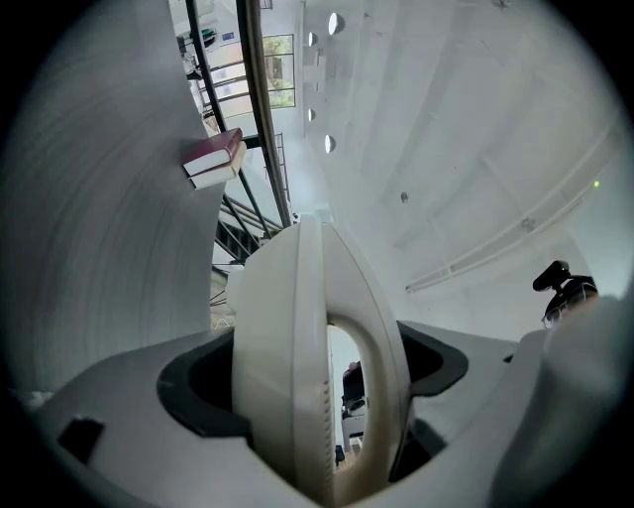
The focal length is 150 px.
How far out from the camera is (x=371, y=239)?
4044 millimetres

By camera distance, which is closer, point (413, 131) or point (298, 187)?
point (413, 131)

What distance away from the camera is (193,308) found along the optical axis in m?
0.340

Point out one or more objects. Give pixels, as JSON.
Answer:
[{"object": "handset", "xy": [296, 367]}]

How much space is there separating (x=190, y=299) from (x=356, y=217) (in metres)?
4.421

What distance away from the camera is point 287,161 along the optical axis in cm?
546.1

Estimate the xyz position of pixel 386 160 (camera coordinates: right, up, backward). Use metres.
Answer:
(1.877, 2.494, -3.504)

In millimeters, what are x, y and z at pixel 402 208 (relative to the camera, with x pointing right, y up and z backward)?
(2170, 1097, -3464)

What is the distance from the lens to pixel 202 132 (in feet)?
1.343

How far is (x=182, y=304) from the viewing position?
11.76 inches

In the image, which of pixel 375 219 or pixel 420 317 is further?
pixel 375 219

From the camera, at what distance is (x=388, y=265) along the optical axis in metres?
3.737

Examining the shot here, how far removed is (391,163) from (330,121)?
13.520 ft

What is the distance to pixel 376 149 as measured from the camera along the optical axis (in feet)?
12.191

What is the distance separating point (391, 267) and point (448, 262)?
1505mm

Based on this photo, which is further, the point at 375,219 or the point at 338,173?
the point at 338,173

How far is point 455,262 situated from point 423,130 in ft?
8.647

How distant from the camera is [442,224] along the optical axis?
238.1 cm
